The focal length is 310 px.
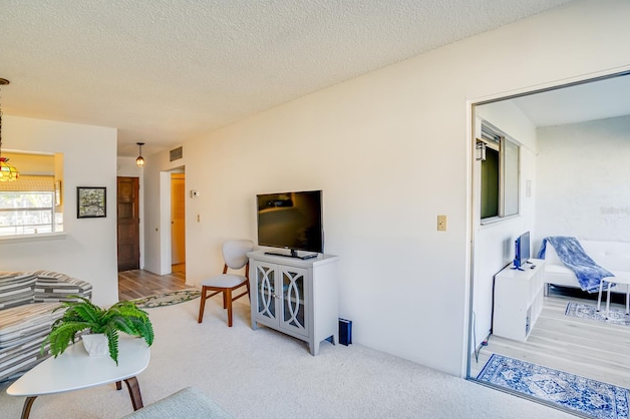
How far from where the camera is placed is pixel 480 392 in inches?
83.9

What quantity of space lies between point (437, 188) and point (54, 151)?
4.67 metres

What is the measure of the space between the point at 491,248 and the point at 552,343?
0.99 m

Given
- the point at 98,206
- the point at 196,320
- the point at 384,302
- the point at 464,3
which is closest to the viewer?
the point at 464,3

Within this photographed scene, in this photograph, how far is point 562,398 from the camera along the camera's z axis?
2.09 meters

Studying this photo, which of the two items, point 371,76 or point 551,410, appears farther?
point 371,76

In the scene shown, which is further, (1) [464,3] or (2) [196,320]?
(2) [196,320]

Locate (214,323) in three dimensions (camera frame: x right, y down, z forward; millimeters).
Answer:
(-1150, 1300, 3517)

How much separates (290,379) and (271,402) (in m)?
0.29

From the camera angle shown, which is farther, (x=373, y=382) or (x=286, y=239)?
(x=286, y=239)

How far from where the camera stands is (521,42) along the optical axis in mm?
2000

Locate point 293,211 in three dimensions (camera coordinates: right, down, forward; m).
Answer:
(-0.22, 0.02, 3.10)

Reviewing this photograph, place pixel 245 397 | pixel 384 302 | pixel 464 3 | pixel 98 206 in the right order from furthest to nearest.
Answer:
pixel 98 206
pixel 384 302
pixel 245 397
pixel 464 3

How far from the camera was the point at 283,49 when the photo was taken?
2.31 metres

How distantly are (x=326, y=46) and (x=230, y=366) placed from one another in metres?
2.65

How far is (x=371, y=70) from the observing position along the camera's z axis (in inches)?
107

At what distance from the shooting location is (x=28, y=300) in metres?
3.03

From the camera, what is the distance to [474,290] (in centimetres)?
254

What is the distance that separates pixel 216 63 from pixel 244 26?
616 mm

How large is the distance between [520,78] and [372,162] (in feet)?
3.92

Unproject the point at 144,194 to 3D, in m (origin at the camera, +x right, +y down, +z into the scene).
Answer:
(-3.66, -0.31, 6.64)

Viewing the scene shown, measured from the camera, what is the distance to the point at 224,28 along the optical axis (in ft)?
6.59

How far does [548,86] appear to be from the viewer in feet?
6.32
